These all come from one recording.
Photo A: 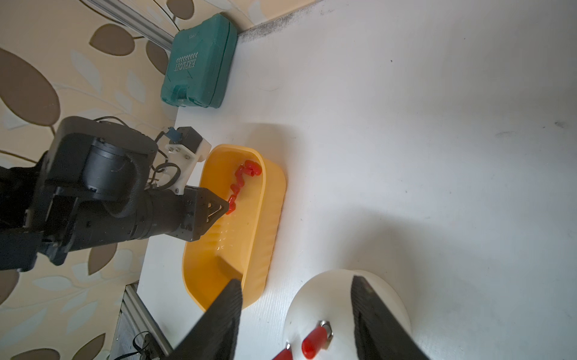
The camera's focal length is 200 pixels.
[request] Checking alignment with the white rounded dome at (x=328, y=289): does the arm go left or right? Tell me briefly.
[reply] Looks like right.
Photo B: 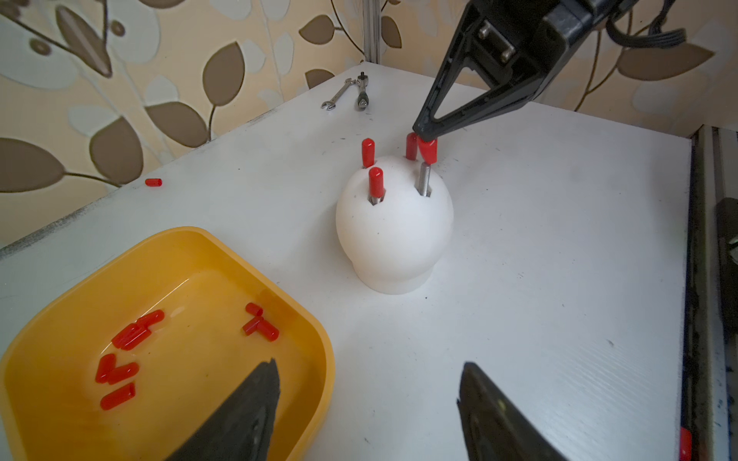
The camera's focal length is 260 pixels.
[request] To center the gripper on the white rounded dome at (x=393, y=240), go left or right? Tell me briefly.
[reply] Right, that's it.
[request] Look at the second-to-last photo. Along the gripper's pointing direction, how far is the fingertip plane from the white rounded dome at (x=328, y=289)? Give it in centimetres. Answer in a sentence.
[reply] I'd say 5.5 cm.
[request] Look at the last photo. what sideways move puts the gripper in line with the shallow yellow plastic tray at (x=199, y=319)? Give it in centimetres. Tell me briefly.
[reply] Close to 17.6 cm left.
